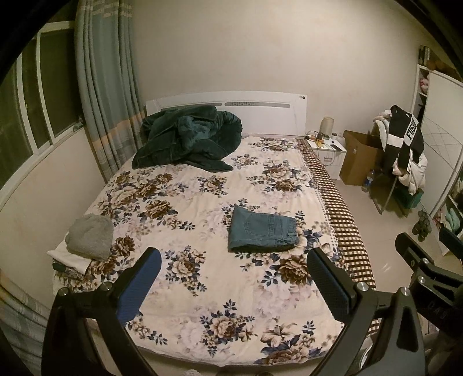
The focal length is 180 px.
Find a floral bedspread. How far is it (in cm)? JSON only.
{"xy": [216, 306], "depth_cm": 59.1}
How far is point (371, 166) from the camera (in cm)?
161.6
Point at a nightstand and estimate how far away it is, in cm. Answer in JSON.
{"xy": [330, 157], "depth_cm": 168.3}
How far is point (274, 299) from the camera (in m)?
0.596
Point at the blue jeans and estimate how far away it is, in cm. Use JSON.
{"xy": [253, 231], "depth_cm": 79.6}
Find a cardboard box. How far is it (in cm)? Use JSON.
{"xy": [364, 148], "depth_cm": 150.1}
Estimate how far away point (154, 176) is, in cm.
121.4
